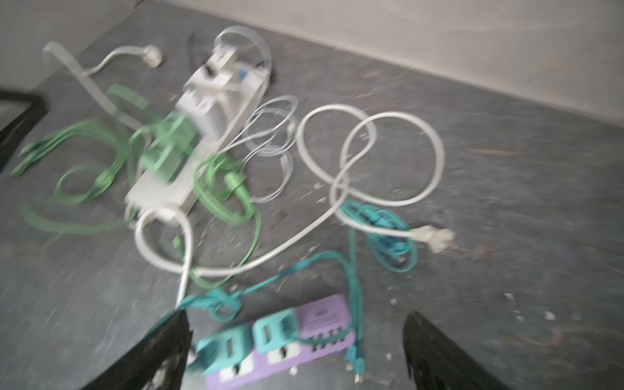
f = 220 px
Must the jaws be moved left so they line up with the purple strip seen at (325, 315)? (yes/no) No.
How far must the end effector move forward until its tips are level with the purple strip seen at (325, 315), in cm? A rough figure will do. Around 10cm forward.
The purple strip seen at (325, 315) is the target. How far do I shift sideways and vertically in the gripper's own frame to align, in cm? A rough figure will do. It's 3cm right and 14cm down.
